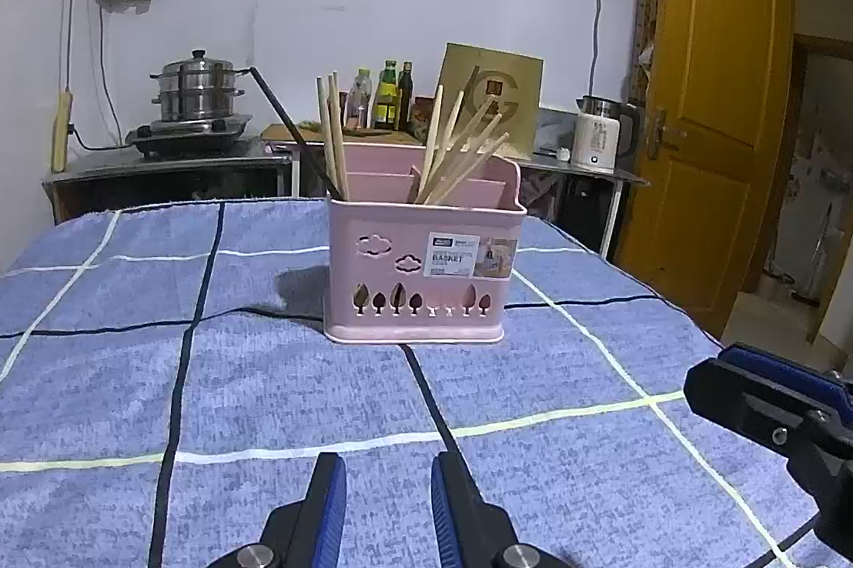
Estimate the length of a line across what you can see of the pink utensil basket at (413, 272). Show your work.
Real size ≈ 13.9 cm
Edge pixels: (329, 242), (515, 249)
Apparent size = √((515 - 329)² + (249 - 242)²) = 186 px
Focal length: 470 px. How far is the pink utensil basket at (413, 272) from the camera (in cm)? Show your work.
Depth = focal length × real size / apparent size = 470 × 13.9 / 186 = 35.1 cm
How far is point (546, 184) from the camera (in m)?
1.52
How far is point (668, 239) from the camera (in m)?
1.54
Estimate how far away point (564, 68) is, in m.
1.53
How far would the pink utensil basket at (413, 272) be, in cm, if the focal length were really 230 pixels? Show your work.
Depth = focal length × real size / apparent size = 230 × 13.9 / 186 = 17.2 cm
